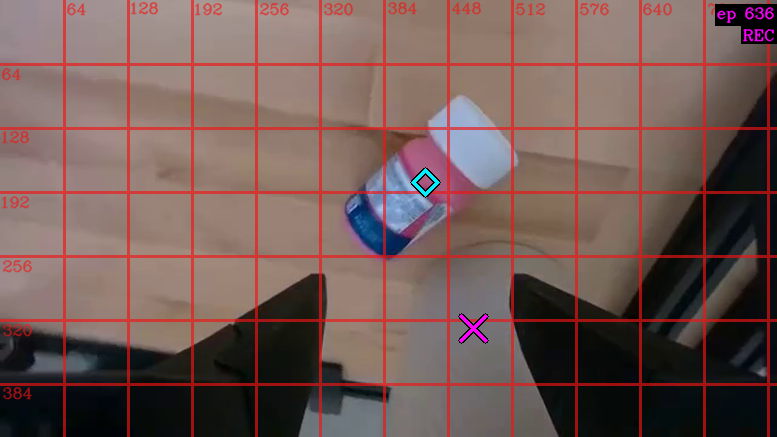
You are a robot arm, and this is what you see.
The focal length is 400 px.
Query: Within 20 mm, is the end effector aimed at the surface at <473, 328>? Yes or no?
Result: no
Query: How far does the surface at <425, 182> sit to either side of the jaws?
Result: For the fingers to line up with the surface at <425, 182>, the hand should shift 6 mm to the right.
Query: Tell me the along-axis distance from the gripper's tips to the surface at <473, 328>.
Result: For the fingertips to be even with the surface at <473, 328>, the arm must advance 43 mm.
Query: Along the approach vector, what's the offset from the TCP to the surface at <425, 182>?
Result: The remaining forward travel before the fingers are even with the surface at <425, 182> is 61 mm.
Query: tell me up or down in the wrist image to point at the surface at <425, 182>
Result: Seen from the hand camera, aiming at the surface at <425, 182> calls for a shift up.
